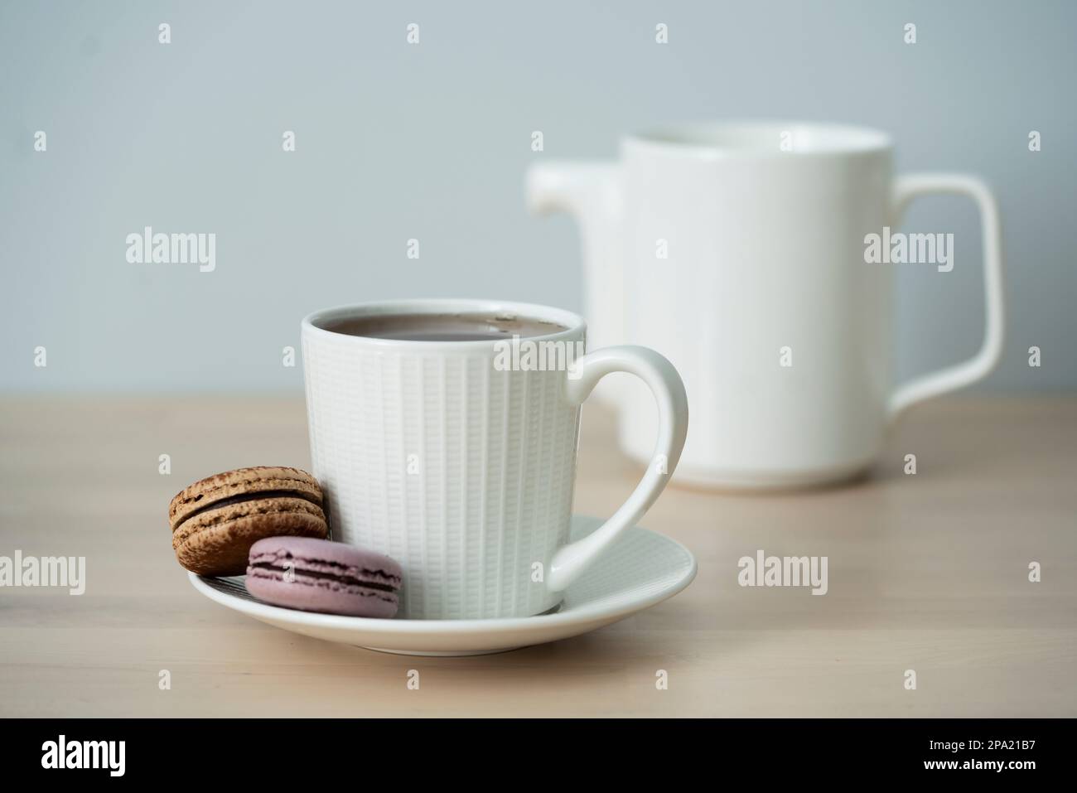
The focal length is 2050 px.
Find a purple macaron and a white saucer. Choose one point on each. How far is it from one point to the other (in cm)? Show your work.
Purple macaron: at (323, 577), depth ≈ 58.1 cm
White saucer: at (577, 614), depth ≈ 58.4 cm
Difference in the image plane ≈ 7.3 cm
Depth difference = 58.4 - 58.1 = 0.3 cm
Distance = √(difference in the image plane² + depth difference²) = √(7.3² + 0.3²) = 7.3 cm
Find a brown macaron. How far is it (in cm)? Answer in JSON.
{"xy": [243, 516], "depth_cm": 60.0}
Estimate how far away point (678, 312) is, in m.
0.812
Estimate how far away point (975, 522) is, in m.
0.786
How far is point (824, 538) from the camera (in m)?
0.762
